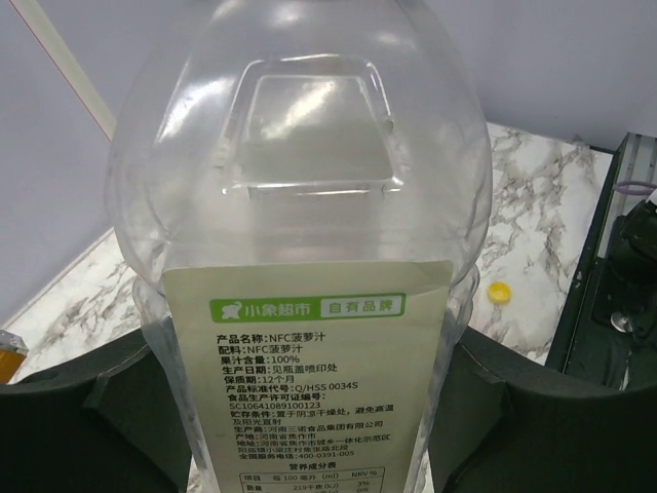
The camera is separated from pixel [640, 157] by 27 inches.
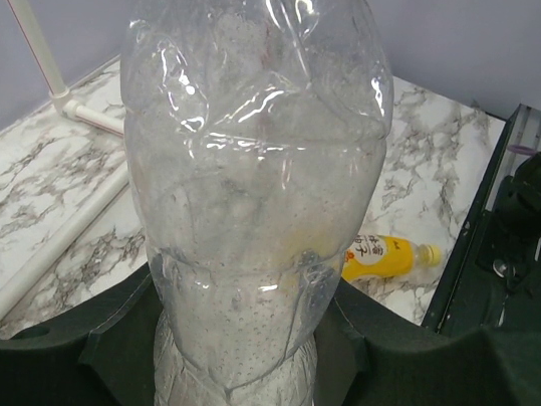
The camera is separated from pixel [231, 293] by 3 inches.
